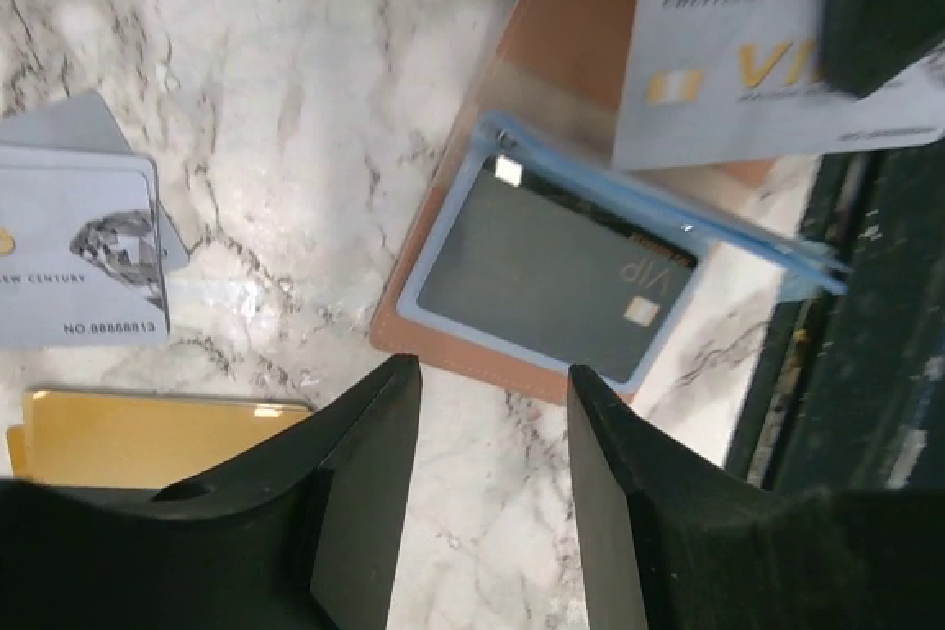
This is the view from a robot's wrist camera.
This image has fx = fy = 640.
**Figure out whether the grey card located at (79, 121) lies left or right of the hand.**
left

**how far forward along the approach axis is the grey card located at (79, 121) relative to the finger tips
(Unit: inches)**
2.7 inches

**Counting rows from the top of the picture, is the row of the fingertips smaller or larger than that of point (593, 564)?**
smaller

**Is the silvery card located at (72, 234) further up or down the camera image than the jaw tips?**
up

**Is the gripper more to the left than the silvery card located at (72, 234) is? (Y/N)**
N

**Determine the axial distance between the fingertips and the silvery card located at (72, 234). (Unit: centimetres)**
5.0 centimetres

